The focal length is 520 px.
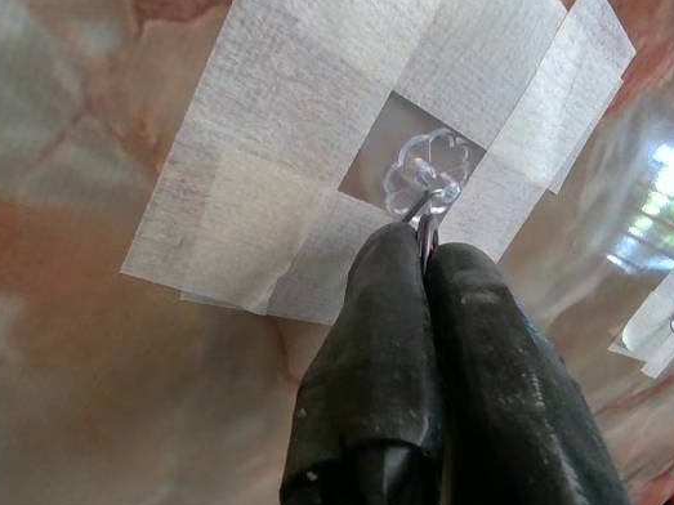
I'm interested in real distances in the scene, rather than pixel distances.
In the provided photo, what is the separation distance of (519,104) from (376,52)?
4.3 centimetres

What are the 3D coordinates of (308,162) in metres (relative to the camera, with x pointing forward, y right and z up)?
(0.104, -0.006, 0.018)

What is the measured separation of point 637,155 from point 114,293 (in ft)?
0.502

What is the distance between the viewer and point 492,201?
0.447 feet

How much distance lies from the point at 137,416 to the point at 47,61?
0.255ft

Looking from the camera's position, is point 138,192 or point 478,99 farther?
point 478,99

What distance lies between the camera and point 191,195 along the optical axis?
3.79 inches

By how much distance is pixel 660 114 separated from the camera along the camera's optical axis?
0.498 ft

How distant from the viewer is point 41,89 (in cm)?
7.8

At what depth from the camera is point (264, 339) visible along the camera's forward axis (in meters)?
0.125

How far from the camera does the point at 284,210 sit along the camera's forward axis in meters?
0.107

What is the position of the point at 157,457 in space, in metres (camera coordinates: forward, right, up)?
(0.129, -0.044, -0.051)

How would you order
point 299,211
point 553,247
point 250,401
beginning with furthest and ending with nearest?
point 553,247 > point 250,401 > point 299,211

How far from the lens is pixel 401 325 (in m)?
0.068

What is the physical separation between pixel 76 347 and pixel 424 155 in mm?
82

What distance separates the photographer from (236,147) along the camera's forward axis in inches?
3.76

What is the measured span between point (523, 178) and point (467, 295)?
6.8cm

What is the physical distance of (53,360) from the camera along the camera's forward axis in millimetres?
101

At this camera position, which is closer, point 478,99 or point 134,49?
point 134,49

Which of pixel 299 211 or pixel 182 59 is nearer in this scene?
pixel 182 59

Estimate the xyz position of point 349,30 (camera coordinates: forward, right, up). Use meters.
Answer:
(0.093, 0.002, 0.040)

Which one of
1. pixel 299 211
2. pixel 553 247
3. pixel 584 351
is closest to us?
pixel 299 211

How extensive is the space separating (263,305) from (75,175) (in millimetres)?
48
